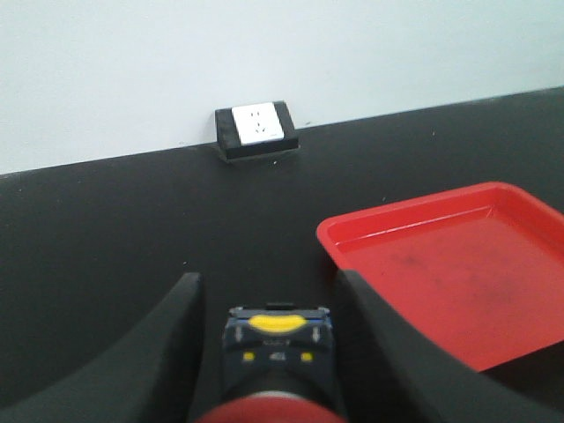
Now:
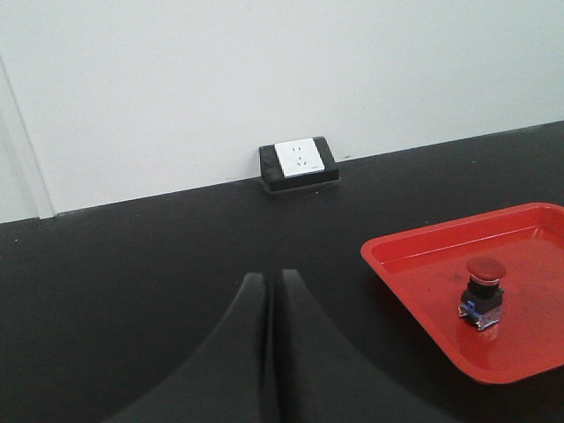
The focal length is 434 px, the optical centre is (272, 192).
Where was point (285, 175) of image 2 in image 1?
[242, 143]
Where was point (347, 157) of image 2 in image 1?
[308, 123]
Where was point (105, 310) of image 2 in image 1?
[40, 292]
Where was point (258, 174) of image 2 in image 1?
[214, 140]
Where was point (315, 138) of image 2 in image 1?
[276, 103]
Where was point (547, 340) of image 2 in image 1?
[494, 329]
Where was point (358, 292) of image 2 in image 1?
[311, 274]
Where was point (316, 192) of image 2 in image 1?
[274, 162]
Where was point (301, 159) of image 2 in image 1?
[260, 125]
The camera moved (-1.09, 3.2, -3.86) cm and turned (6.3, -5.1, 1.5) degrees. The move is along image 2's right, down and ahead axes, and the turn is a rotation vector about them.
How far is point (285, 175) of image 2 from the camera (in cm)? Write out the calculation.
In image 1: (242, 143)
Lens distortion: small
Corrected for the turn = (242, 143) rotated by (-6.3, 5.1, -1.5) degrees = (280, 191)
Parallax in y = 191 - 175 = 16 px
Pixels from centre = 191 - 192 = -1 px
Depth = (focal length * move down - pixels from centre * move ahead) / parallax = (434 * 3.2 - (-1) * (-3.86)) / 16 = (1388.8 - 3.86) / 16 = 1384.94 / 16 = 86.6 cm
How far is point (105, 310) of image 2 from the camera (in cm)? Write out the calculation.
In image 1: (40, 292)
Lens distortion: small
Corrected for the turn = (40, 292) rotated by (-6.3, 5.1, -1.5) degrees = (84, 344)
Parallax in y = 344 - 310 = 34 px
Pixels from centre = 344 - 192 = 152 px
Depth = (focal length * move down - pixels from centre * move ahead) / parallax = (434 * 3.2 - 152 * (-3.86)) / 34 = (1388.8 - (-586.72)) / 34 = 1975.52 / 34 = 58.1 cm
